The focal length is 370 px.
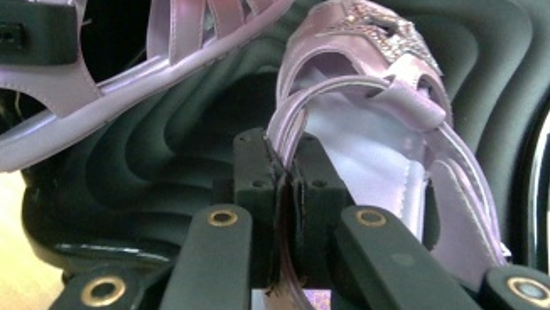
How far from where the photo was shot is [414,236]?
68 millimetres

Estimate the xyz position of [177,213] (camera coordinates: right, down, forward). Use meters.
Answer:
(-0.055, 0.033, 0.203)

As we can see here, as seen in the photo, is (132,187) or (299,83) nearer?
(299,83)

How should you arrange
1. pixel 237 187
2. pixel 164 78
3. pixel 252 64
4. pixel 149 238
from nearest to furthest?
pixel 237 187 → pixel 164 78 → pixel 149 238 → pixel 252 64

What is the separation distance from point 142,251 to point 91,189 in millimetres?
69

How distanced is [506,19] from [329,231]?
0.21 metres

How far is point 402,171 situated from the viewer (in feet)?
0.43

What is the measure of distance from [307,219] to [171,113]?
187 mm

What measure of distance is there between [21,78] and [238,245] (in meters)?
0.13

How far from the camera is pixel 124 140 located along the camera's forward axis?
0.24 meters

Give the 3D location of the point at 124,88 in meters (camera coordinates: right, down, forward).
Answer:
(-0.070, -0.031, 0.162)

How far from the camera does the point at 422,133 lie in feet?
0.43

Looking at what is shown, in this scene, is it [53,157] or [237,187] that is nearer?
[237,187]

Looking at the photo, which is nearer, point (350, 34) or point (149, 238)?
point (350, 34)

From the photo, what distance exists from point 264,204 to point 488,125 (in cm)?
16.0

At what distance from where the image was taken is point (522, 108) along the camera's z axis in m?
0.20

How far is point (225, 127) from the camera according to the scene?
0.757 feet

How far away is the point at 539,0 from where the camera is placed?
8.78 inches

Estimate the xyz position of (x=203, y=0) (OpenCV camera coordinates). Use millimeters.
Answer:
(-33, -70, 161)

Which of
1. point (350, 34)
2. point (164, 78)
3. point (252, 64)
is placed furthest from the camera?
point (252, 64)

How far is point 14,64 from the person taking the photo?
136 mm

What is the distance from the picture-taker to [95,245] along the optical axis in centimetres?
18.9
